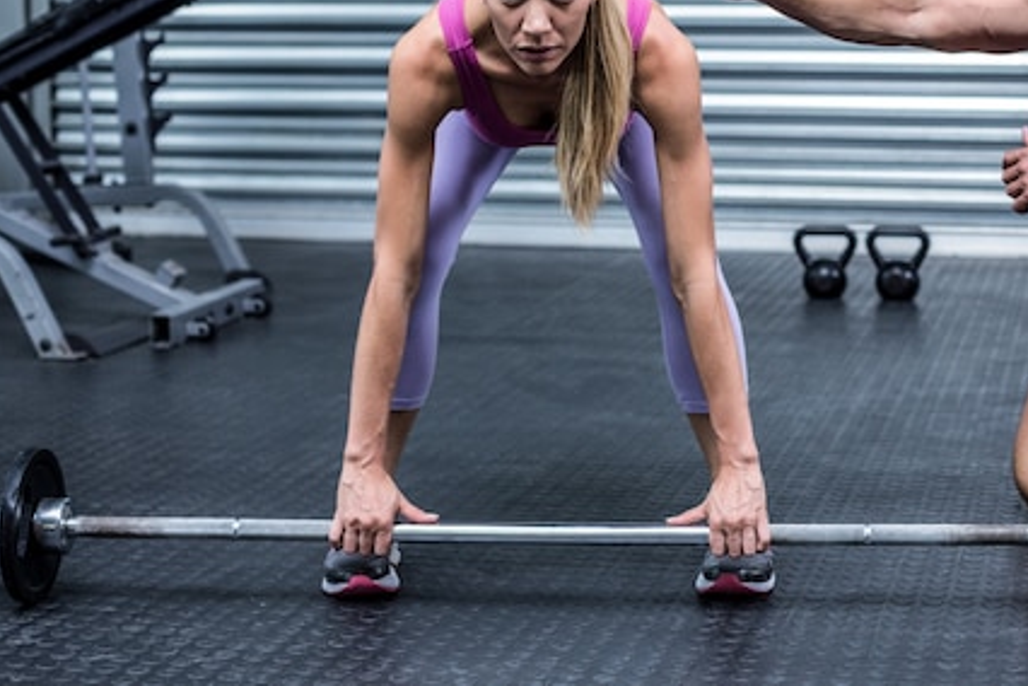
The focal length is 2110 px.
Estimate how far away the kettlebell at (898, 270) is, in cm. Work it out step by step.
Endpoints: (897, 224), (897, 303)
Actual span ≈ 19.2 cm
Span in pixels = 303 − 224 = 79 px
Depth = focal length × actual span / span in pixels = 2110 × 19.2 / 79 = 512.8 cm
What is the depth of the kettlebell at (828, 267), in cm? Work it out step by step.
Endpoints: (825, 224), (825, 301)
Actual span ≈ 19.0 cm
Span in pixels = 301 − 224 = 77 px
Depth = focal length × actual span / span in pixels = 2110 × 19.0 / 77 = 520.6 cm
